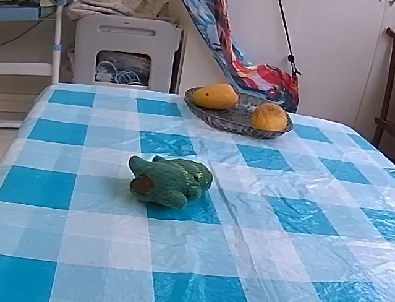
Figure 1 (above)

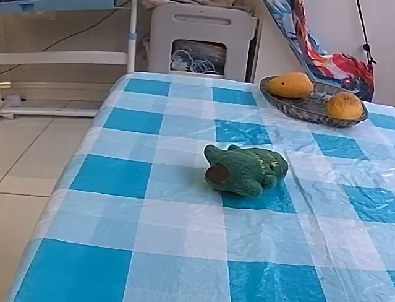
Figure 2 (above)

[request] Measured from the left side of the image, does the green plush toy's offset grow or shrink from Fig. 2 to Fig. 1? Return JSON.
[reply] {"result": "shrink"}
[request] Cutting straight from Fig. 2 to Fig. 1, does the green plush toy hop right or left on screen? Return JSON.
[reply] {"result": "left"}
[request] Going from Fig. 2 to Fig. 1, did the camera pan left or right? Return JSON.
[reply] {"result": "right"}
